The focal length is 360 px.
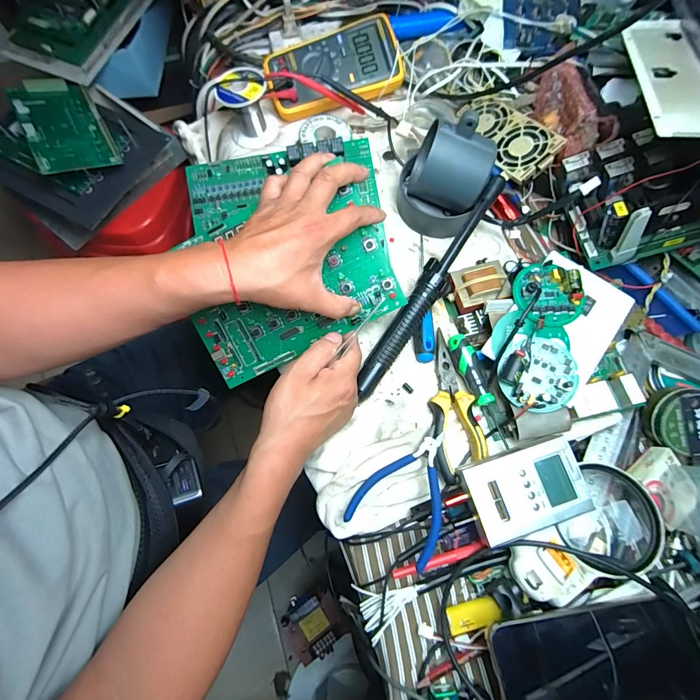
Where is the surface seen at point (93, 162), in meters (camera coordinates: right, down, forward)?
(-0.428, -0.312, 0.595)

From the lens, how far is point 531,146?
0.42 metres

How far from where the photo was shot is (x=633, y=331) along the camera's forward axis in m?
0.39

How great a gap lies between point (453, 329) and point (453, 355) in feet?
0.11

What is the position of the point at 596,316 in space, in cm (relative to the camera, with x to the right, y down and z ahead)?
(25.2, -3.4, 36.6)

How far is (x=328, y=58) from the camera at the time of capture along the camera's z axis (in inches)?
18.58

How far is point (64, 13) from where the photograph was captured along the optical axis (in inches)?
25.85

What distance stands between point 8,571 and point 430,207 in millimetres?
494

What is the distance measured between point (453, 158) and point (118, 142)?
61.8 cm

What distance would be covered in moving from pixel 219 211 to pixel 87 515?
1.129 ft

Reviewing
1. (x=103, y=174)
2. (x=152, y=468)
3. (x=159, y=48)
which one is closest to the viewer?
(x=152, y=468)

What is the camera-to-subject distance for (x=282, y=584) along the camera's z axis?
36.46 inches

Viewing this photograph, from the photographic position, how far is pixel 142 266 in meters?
0.28

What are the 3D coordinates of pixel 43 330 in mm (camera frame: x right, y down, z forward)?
(-231, -15, 270)

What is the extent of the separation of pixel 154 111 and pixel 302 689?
1.37 meters

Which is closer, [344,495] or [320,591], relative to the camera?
[344,495]

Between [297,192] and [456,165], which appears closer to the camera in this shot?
[297,192]

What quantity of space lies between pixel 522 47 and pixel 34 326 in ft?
2.04

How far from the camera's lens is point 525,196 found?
1.518 feet

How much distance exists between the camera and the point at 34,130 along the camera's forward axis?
22.97 inches

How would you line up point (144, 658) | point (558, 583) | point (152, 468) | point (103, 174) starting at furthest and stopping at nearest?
point (103, 174)
point (152, 468)
point (558, 583)
point (144, 658)

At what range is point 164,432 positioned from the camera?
0.41m

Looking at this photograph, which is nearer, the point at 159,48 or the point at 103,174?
the point at 103,174
